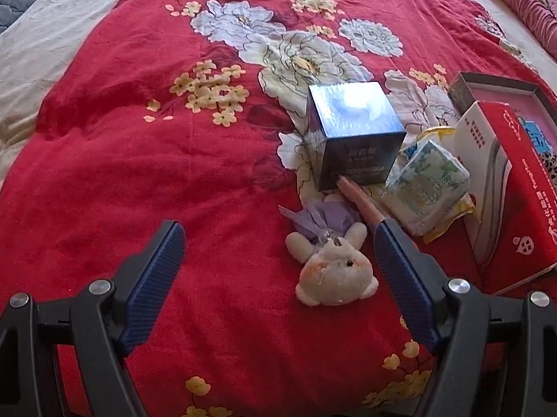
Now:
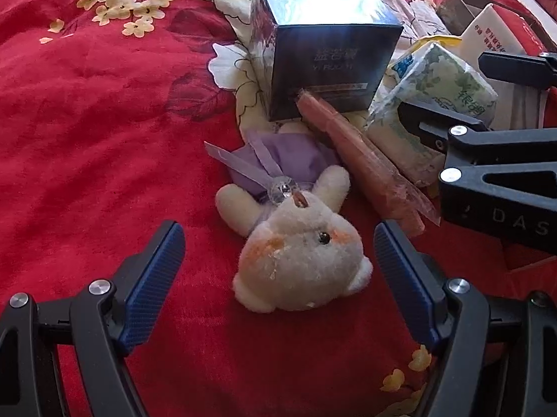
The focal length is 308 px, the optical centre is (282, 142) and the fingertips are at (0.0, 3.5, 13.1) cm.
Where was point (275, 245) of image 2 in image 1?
[322, 266]
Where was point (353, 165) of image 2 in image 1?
[369, 223]
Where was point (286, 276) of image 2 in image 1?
[327, 283]
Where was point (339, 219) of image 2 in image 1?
[359, 253]
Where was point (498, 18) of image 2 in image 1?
[480, 113]
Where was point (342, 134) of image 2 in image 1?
[364, 203]
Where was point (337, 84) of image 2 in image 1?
[363, 168]
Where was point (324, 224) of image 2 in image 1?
[350, 255]
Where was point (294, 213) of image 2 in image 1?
[333, 249]
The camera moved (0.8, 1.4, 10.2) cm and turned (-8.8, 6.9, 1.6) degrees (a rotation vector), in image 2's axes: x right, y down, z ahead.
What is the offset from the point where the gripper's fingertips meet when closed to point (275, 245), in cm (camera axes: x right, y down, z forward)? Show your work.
In image 1: (322, 266)
Lens distortion: too large to triangulate
Depth: about 11.6 cm
Right of the camera = (x - centre x) * depth / focal length = (275 - 282) * 11.6 / 308 = -0.3 cm
Down from the camera = (y - centre y) * depth / focal length = (245 - 142) * 11.6 / 308 = 3.9 cm
From the fingertips = (right, down, depth) - fingertips = (-0.3, 3.9, 11.6) - (0.0, 3.5, 13.1) = (-0.3, 0.4, -1.5) cm
Between the fingers? yes
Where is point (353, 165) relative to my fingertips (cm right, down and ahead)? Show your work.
In image 1: (369, 223)
Lens distortion: too large to triangulate
Depth: about 15.0 cm
Right of the camera = (x - centre x) * depth / focal length = (353 - 282) * 15.0 / 308 = 3.5 cm
Down from the camera = (y - centre y) * depth / focal length = (165 - 142) * 15.0 / 308 = 1.1 cm
From the fingertips = (right, down, depth) - fingertips = (3.5, 1.1, 15.0) - (0.0, 3.5, 13.1) = (3.5, -2.4, 1.9) cm
Between the fingers? no
